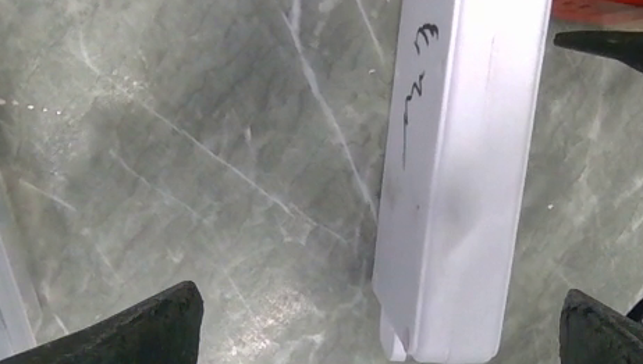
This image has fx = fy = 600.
How far into the scene is the spot at pixel (397,11), counting from the camera?
Roughly 247 millimetres from the viewpoint.
Distance of the spot at pixel (267,285) from the lens?
Looks like 255 millimetres.
Find the depth of the spot at pixel (113,88).
Roughly 232 millimetres.
Which one's nearer, the spot at pixel (617,72) or the spot at pixel (221,21)?
It's the spot at pixel (221,21).
If I'm looking through this camera, how far away is the spot at pixel (270,138)?
About 245 millimetres from the camera.
What is the Euclidean distance between the spot at pixel (221,21) and the spot at pixel (223,104)?
That's roughly 31 millimetres.
In three-dimensional space, how far apart are the spot at pixel (270,138) and the spot at pixel (267,285)?
About 61 millimetres, straight-line.
